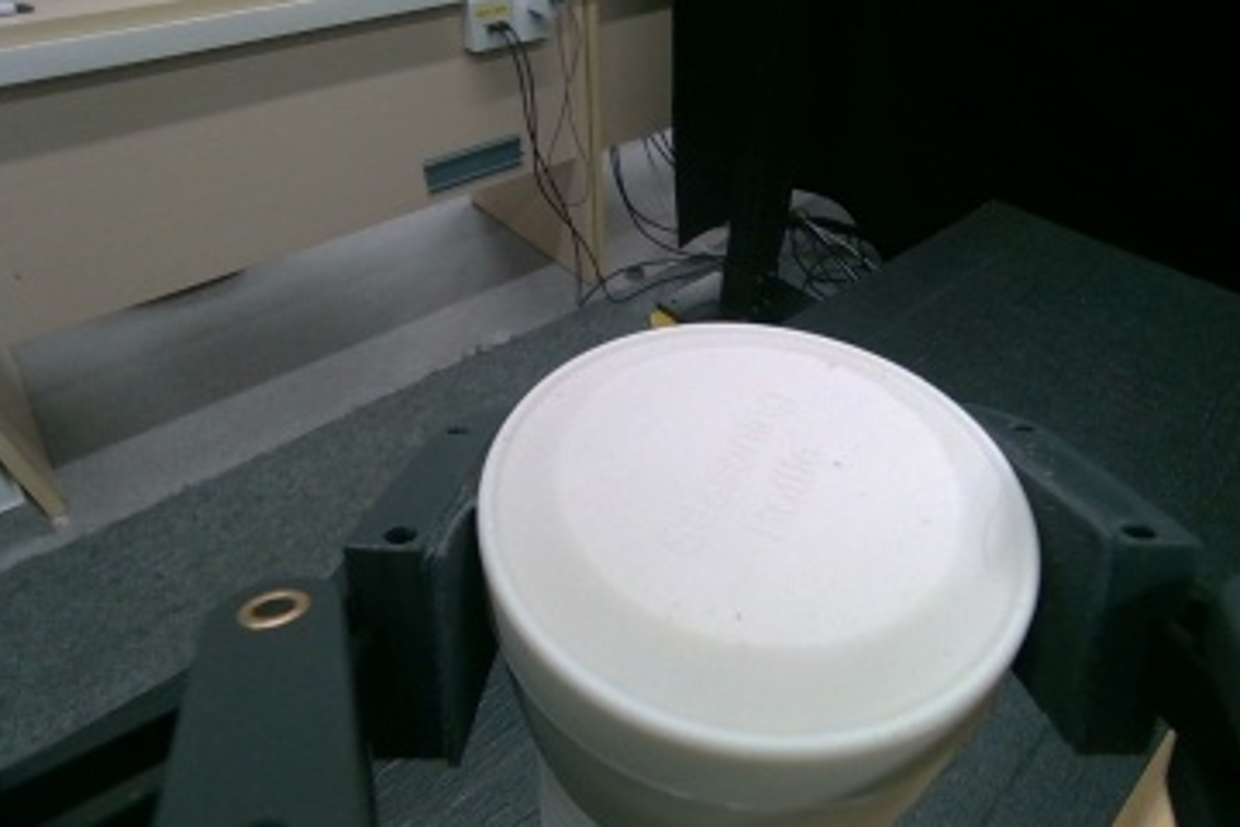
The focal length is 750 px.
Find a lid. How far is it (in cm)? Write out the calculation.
Pixel: (759, 518)
Edges: (480, 534), (1031, 534)
Span in pixels = 1031 - 480 = 551 px
Actual span ≈ 5.5 cm
Distance = focal length × actual span / span in pixels = 750 × 5.5 / 551 = 7.5 cm
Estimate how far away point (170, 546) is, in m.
1.34
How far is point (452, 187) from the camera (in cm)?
148.3
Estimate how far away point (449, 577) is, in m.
0.07
